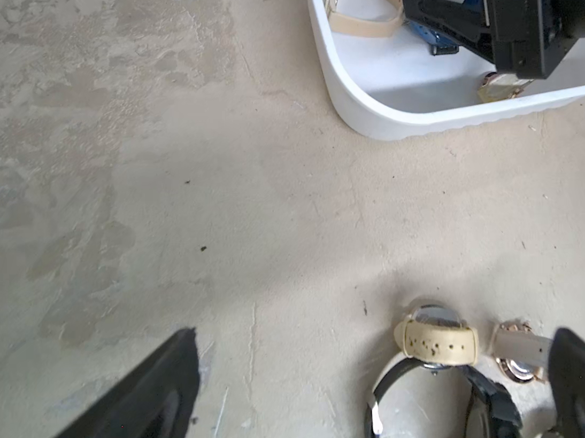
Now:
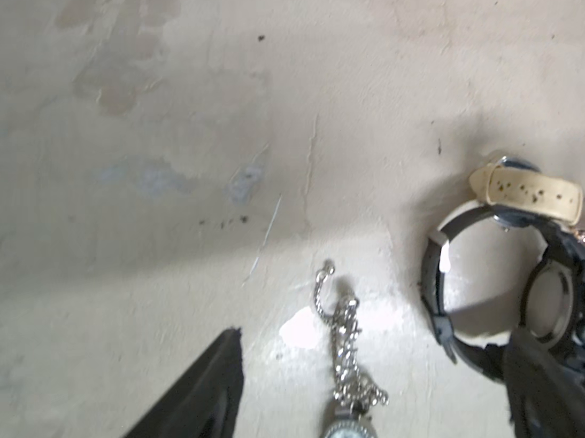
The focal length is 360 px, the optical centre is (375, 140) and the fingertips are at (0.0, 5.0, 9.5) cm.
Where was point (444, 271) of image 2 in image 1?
[378, 433]
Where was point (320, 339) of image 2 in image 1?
out of view
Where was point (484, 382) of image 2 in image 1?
out of view
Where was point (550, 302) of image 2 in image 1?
out of view
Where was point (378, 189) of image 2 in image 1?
[315, 361]
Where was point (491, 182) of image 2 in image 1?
[405, 338]
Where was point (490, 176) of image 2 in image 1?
[404, 331]
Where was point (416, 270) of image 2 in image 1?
[360, 434]
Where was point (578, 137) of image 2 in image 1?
[482, 270]
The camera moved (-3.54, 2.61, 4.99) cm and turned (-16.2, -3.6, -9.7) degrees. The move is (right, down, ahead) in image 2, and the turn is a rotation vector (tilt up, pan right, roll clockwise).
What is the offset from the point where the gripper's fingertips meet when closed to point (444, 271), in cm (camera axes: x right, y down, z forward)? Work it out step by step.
Same point in image 1: (378, 433)
Lens distortion: small
Corrected for the turn = (378, 433) rotated by (16.2, 3.6, 9.7) degrees = (365, 291)
Disparity in x = 365 - 444 = -79 px
Pixels from centre = 365 - 375 = -10 px
Depth = (focal length · move right - pixels from centre · move ahead) / disparity = (360 · (-3.54) - (-10) · 4.99) / (-79) = (-1274.4 - (-49.9)) / (-79) = -1224.5 / (-79) = 15.5 cm
Right of the camera ≈ 2.9 cm
Down from the camera ≈ 5.2 cm
From the fingertips = (right, down, depth) - fingertips = (2.9, 5.2, 15.5) - (0.0, 5.0, 9.5) = (2.9, 0.2, 6.0) cm
Would closing now pinch that exact spot? no
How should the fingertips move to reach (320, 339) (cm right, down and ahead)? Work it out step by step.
Same point in image 1: out of view, so can't triangulate
Depth ≈ 16.8 cm
Right of the camera ≈ -2.6 cm
Down from the camera ≈ 8.7 cm
From the fingertips = (right, down, depth) - fingertips = (-2.6, 8.7, 16.8) - (0.0, 5.0, 9.5) = (-2.6, 3.7, 7.3) cm
Would closing now pinch that exact spot? no
